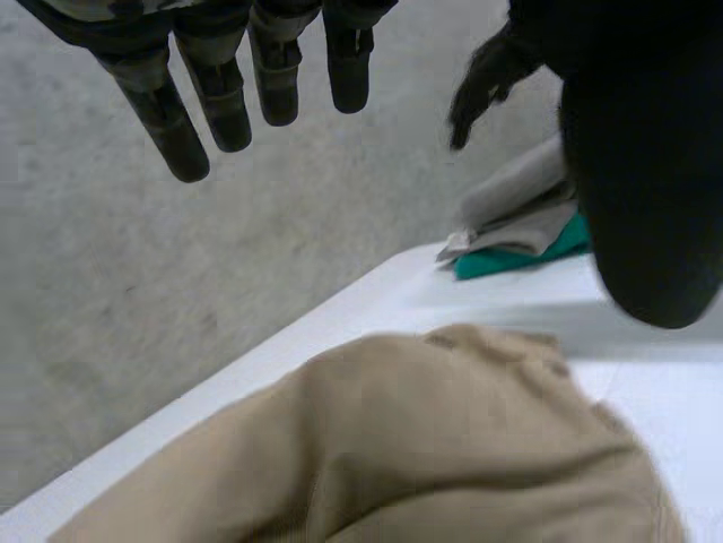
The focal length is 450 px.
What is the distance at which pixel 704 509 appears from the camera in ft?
0.603

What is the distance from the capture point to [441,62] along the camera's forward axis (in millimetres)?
1108

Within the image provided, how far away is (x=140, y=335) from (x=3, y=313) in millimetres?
152

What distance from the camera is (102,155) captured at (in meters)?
0.595

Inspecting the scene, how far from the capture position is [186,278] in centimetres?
65.4

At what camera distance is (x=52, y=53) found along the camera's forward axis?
0.569 metres

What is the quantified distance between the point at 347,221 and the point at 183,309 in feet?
1.159

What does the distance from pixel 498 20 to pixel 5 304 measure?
139.7 centimetres

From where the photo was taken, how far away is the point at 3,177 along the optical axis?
52.5 cm

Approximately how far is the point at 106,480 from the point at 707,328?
0.549 m

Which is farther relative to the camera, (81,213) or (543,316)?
(81,213)

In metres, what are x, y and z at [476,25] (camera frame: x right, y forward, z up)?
(0.317, 1.228, 0.697)

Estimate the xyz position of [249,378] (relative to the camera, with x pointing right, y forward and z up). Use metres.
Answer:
(-0.147, 0.572, -0.133)

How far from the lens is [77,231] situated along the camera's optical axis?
568 mm

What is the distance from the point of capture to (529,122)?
1374 millimetres

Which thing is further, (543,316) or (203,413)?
(203,413)

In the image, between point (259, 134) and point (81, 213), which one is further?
point (259, 134)
